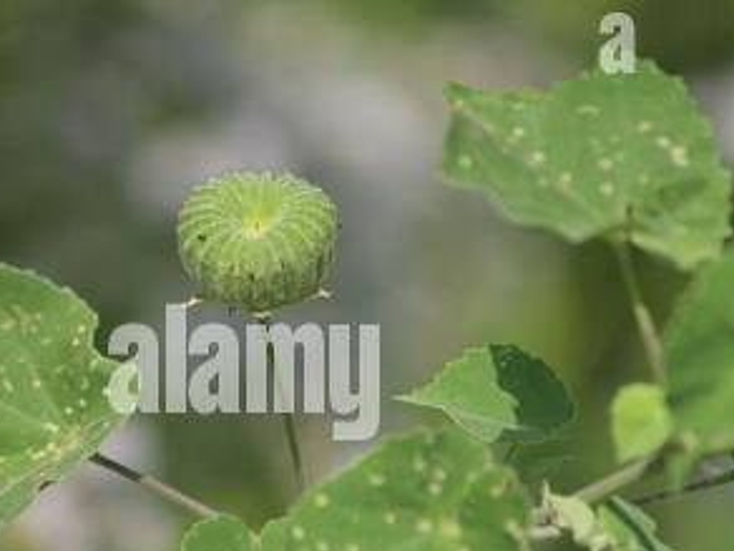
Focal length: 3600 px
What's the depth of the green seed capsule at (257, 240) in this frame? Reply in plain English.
The camera sees the green seed capsule at (257, 240) at a depth of 15.8 inches.
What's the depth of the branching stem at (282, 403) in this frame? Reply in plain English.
The camera sees the branching stem at (282, 403) at a depth of 16.0 inches.
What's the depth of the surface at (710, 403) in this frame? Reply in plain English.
The camera sees the surface at (710, 403) at a depth of 13.9 inches.
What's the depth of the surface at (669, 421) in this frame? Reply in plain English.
The camera sees the surface at (669, 421) at a depth of 14.1 inches.
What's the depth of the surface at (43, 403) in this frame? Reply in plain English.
The camera sees the surface at (43, 403) at a depth of 16.1 inches.
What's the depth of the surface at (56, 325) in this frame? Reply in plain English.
The camera sees the surface at (56, 325) at a depth of 16.3 inches.
